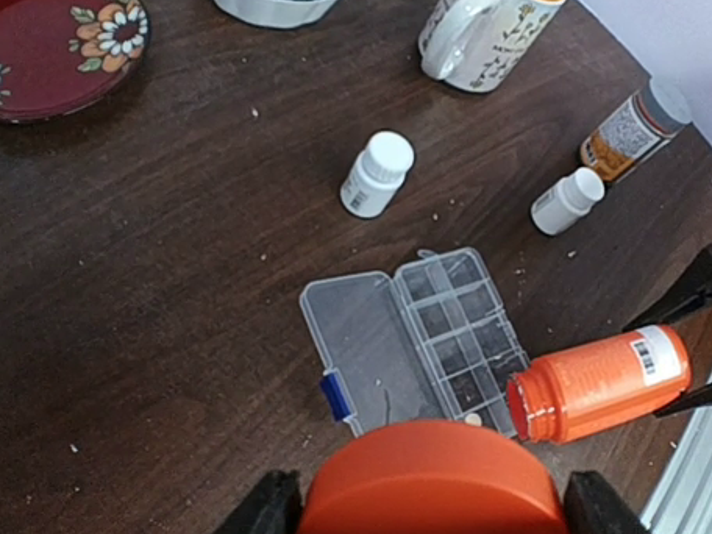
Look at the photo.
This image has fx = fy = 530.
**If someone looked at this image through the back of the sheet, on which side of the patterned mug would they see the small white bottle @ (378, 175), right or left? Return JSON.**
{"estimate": "right"}

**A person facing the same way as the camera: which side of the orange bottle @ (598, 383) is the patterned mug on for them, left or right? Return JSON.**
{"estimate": "left"}

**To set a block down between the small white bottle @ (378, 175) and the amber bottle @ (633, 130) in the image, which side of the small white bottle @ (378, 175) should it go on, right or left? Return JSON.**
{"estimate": "right"}

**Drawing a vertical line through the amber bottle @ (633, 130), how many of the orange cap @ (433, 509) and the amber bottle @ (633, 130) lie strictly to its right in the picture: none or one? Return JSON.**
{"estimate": "none"}

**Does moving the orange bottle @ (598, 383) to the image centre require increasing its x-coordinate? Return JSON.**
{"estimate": "no"}

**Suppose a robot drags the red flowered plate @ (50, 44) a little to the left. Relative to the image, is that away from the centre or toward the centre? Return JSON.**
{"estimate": "away from the centre"}

